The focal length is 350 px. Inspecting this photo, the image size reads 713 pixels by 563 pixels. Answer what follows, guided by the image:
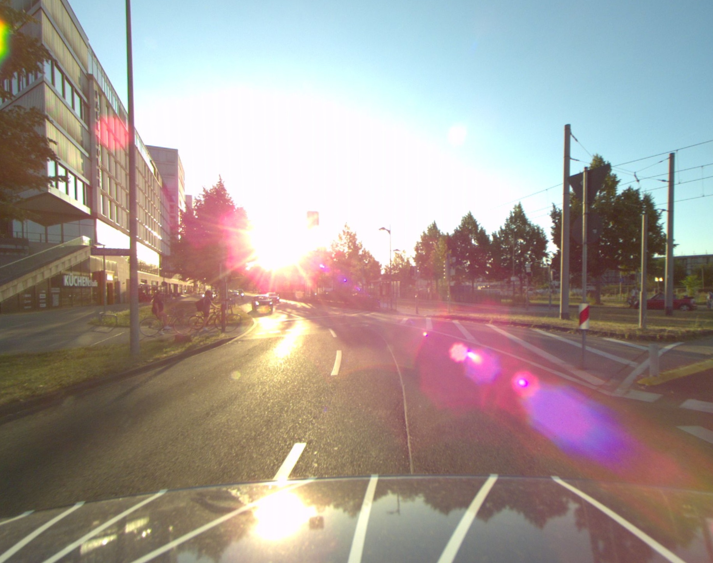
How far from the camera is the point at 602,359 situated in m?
7.72

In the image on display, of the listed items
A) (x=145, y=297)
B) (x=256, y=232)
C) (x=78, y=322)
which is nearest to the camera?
(x=78, y=322)

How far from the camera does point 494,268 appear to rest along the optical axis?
47.4 meters

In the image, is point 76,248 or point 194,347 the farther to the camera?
point 76,248

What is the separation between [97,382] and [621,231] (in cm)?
3914

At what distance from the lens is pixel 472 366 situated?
7.57 m

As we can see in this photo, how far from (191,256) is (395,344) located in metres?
23.1

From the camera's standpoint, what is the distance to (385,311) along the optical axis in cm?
2674

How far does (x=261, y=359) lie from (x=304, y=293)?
1838 inches

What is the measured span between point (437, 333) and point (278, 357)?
6.44 metres

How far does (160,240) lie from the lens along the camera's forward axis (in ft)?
257

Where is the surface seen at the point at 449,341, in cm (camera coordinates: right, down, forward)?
(311, 199, 1140)

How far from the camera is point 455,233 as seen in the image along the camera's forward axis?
54.8 meters

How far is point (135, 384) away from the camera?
7.14 m

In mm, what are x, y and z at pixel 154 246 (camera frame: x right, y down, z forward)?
(-40661, -6991, 74691)

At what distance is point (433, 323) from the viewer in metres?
17.6

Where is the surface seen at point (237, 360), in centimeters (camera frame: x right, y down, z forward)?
(-308, 211, 937)

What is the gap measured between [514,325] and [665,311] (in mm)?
13694

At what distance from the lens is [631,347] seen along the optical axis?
8.94m

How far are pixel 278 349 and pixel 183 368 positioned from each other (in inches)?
118

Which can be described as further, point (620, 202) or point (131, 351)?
point (620, 202)

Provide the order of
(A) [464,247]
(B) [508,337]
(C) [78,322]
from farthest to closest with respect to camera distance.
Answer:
(A) [464,247], (C) [78,322], (B) [508,337]

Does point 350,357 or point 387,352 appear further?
point 387,352
